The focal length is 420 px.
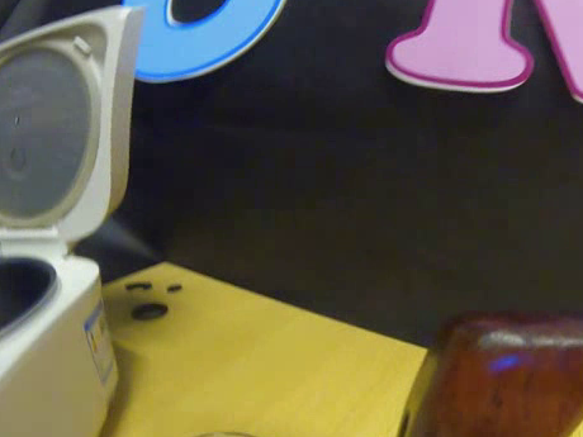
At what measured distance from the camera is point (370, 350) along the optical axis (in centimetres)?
46.1

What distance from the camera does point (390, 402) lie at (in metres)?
0.365

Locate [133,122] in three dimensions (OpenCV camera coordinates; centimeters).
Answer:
(-22.8, -16.0, 52.7)

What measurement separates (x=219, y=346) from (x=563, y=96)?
0.480m

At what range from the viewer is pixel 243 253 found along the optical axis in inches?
21.40

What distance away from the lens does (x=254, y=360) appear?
1.486 ft

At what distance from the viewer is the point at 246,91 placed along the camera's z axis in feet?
1.374

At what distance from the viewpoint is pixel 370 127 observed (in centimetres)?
36.8

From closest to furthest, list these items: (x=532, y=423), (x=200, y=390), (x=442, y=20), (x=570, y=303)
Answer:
1. (x=532, y=423)
2. (x=442, y=20)
3. (x=570, y=303)
4. (x=200, y=390)

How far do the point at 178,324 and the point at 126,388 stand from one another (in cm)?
15.1

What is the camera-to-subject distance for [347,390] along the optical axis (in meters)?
0.388

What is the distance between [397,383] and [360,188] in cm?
24.2

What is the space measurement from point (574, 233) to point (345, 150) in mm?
236

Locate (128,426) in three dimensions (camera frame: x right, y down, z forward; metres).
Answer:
(-0.183, 0.214, 0.340)

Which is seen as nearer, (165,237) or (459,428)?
(459,428)

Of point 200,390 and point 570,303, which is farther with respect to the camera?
point 200,390

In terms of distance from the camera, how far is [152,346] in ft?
1.608

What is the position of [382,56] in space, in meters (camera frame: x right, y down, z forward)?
(0.066, -0.166, 0.330)

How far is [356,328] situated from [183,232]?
293 millimetres

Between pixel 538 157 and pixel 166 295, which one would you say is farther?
pixel 166 295

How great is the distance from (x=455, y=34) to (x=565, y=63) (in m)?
0.091

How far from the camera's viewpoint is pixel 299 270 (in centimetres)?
51.3

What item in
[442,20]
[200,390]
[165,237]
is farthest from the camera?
[165,237]
